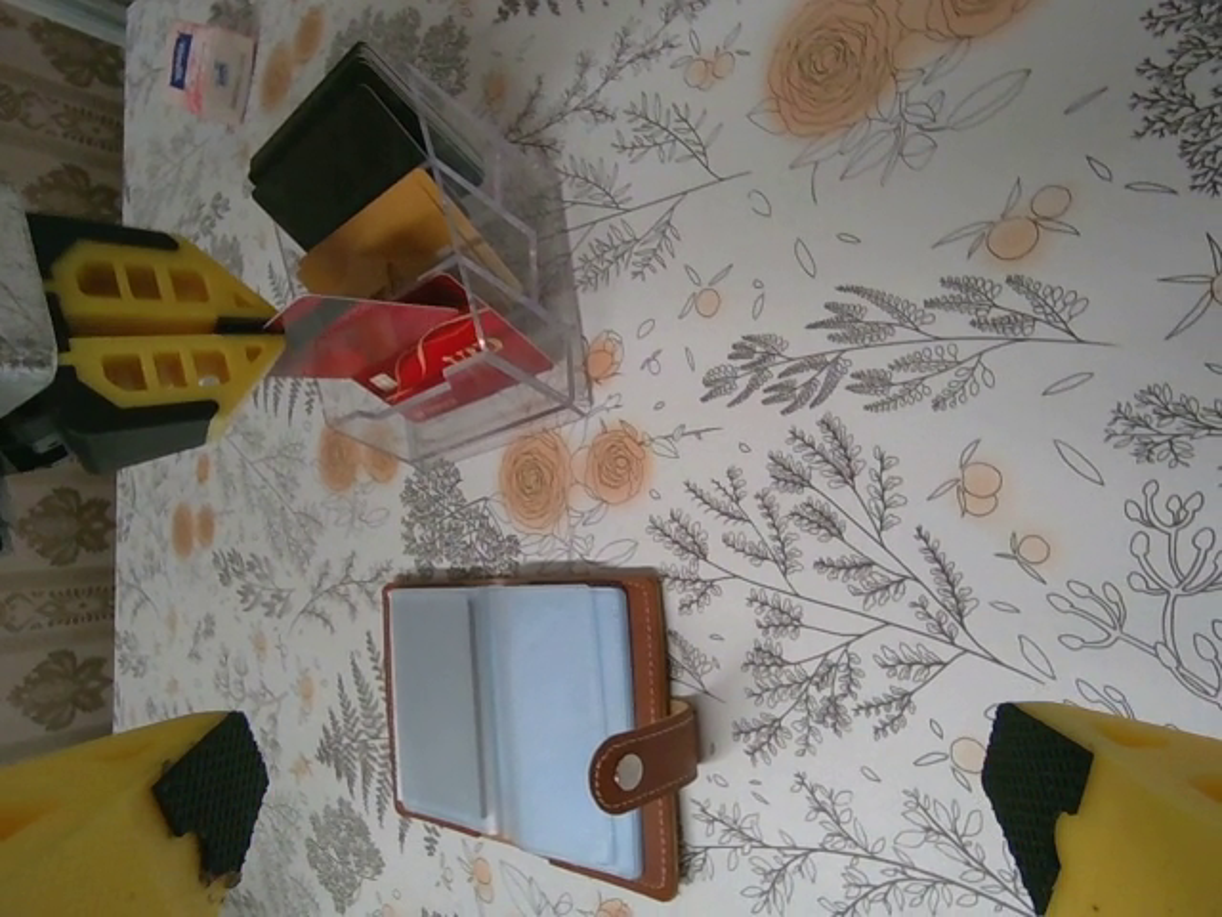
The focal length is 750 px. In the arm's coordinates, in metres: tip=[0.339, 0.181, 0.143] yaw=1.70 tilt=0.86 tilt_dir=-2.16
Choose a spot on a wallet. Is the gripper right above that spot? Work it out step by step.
Wallet: at (541, 736)
Going straight down, the gripper lands at: (952, 625)
Offset right in the image ≈ -0.142 m
Offset up in the image ≈ -0.049 m
Image right, in the arm's axes = (cos(yaw), sin(yaw)) = (cos(1.70), sin(1.70)) = (-0.129, 0.992)
Image up, in the arm's axes = (-sin(yaw), cos(yaw)) = (-0.992, -0.129)
Move = offset right × image right + offset up × image up = -0.142 × (-0.129, 0.992) + (-0.049) × (-0.992, -0.129) = (0.067, -0.135) m
New position = tip + move = (0.339, 0.181) + (0.067, -0.135) = (0.406, 0.046) m
Length of the move = √(0.067² + (-0.135)²) = 0.151 m
Lined up (within 0.02 m)? 0.151 ≥ 0.02, so no
